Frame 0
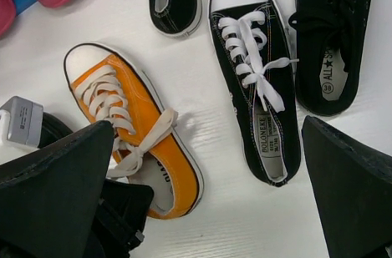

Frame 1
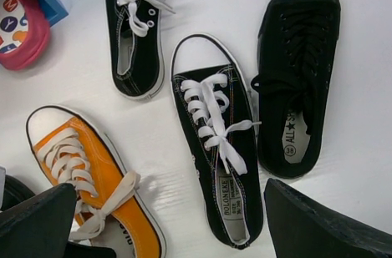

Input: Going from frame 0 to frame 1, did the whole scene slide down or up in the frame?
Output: Down.
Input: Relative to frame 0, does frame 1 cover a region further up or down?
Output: Up.
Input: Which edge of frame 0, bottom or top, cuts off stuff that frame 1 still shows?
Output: Top.
